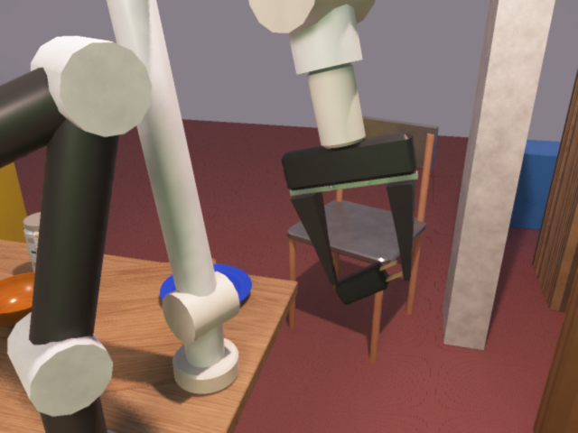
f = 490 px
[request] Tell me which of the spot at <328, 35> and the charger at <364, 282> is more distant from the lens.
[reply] Measured from the camera, the farther of the spot at <328, 35> and the charger at <364, 282> is the charger at <364, 282>.
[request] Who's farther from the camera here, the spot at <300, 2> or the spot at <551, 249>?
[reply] Of the spot at <300, 2> and the spot at <551, 249>, the camera is farther from the spot at <551, 249>.
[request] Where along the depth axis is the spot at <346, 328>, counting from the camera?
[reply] Along the camera's viewing axis, the spot at <346, 328> is 2081 millimetres out.
